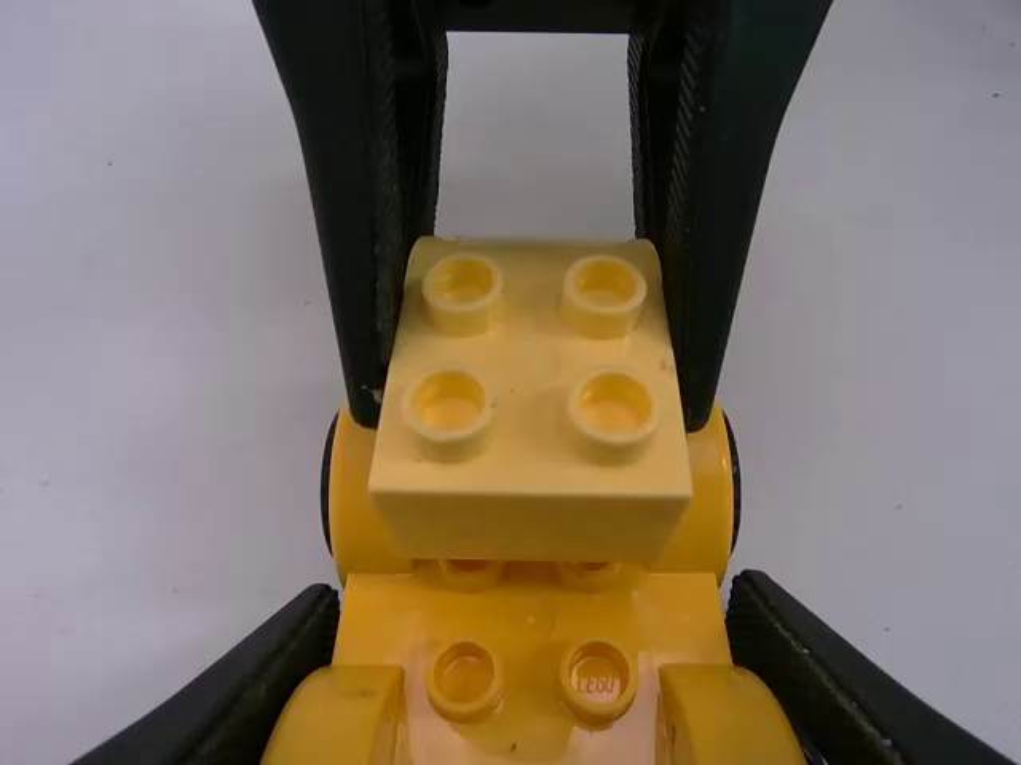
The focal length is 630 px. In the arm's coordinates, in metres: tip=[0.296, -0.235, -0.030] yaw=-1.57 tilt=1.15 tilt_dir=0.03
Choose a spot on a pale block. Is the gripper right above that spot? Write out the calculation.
Pale block: at (532, 375)
Going straight down, the gripper lands at: (527, 614)
Error right in the picture ≈ 0.003 m
Error up in the picture ≈ 0.012 m
Picture right, in the arm's axes = (cos(yaw), sin(yaw)) = (cos(-1.57), sin(-1.57)) = (0.001, -1.000)
Picture up, in the arm's axes = (-sin(yaw), cos(yaw)) = (1.000, 0.001)
Move = error right * picture right + error up * picture up = 0.003 * (0.001, -1.000) + 0.012 * (1.000, 0.001) = (0.012, -0.003) m
New position = tip + move = (0.296, -0.235) + (0.012, -0.003) = (0.308, -0.238) m
Distance to move = sqrt(0.012^2 + (-0.003)^2) = 0.012 m
Lined up (within 0.02 m)? 0.012 < 0.02, so yes
